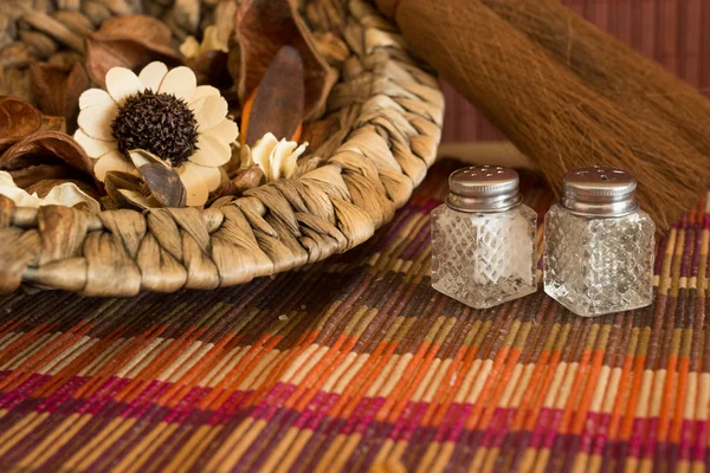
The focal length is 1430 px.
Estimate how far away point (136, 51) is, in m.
0.596
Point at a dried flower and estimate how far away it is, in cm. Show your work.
Position in the image: (159, 125)
Edge pixels: (79, 102), (228, 147)
Size in pixels = sqrt((228 - 79)**2 + (147 - 102)**2) = 156 px
Real size ~ 5.9 cm
Depth = focal length * real size / size in pixels = 1430 * 5.9 / 156 = 54.1 cm
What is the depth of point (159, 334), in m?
0.511
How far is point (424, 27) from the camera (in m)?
0.614
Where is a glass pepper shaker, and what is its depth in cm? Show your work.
Position in the image: (599, 245)
Edge pixels: (595, 168), (601, 313)
Size in pixels = sqrt((601 - 595)**2 + (313 - 168)**2) = 145 px
Real size ~ 5.1 cm
Depth = focal length * real size / size in pixels = 1430 * 5.1 / 145 = 50.3 cm
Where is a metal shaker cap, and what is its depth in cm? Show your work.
Position in the image: (483, 189)
Edge pixels: (450, 190), (518, 187)
Size in pixels = sqrt((518 - 450)**2 + (190 - 187)**2) = 68 px
Real size ~ 2.4 cm
Depth = focal length * real size / size in pixels = 1430 * 2.4 / 68 = 50.5 cm
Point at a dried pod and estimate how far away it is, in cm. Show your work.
Position in the image: (276, 101)
Edge pixels: (250, 146), (295, 49)
Size in pixels = sqrt((295 - 250)**2 + (146 - 49)**2) = 107 px
Real size ~ 4.4 cm
Depth = focal length * real size / size in pixels = 1430 * 4.4 / 107 = 58.8 cm
